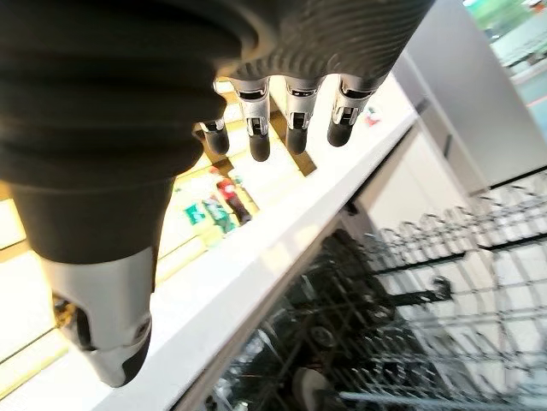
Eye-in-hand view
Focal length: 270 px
Input: Estimate the real-world distance between the surface at x=61, y=330 and the surface at x=215, y=143.
Output: 14.4 centimeters
Input: From this vantage point, how far off is the surface at x=290, y=84?
Output: 14.1 centimeters
Input: Has the surface at x=61, y=330 got more than 2.8 centimeters of space between it and the camera?
Output: Yes
Input: what's the gap in depth from the surface at x=215, y=143 to the surface at x=370, y=212
Output: 35.7 centimeters
